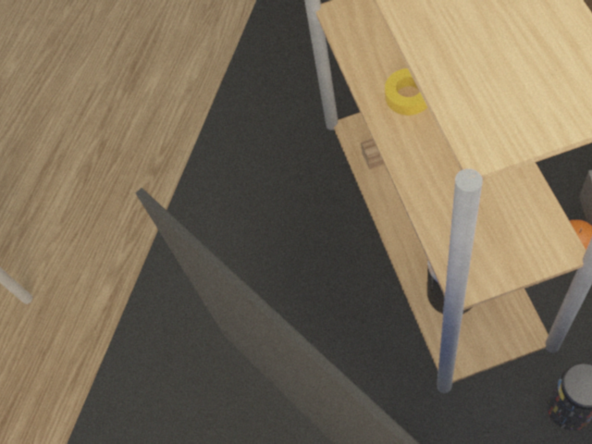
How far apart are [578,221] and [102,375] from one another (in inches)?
28.95

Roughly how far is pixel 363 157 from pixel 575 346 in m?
0.442

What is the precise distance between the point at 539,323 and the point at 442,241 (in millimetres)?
309

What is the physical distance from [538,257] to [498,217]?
0.066 metres

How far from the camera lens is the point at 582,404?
2.987ft

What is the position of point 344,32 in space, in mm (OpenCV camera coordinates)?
(66, -256, 1028)

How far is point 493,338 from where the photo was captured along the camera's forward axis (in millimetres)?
1077

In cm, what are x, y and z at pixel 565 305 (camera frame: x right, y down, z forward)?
(33.2, 10.3, 92.5)

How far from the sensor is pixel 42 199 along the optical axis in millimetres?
2214

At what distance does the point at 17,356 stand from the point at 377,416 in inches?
64.04

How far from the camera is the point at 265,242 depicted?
3.969ft

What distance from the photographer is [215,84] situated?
233.3 centimetres

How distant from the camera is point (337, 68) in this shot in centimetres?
135.8

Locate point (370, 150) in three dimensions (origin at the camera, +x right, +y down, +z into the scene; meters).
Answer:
(0.119, -0.115, 1.216)

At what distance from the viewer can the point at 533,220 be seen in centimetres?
85.8

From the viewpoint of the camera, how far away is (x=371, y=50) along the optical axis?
100.8cm

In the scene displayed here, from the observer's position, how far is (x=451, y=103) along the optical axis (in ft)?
2.033
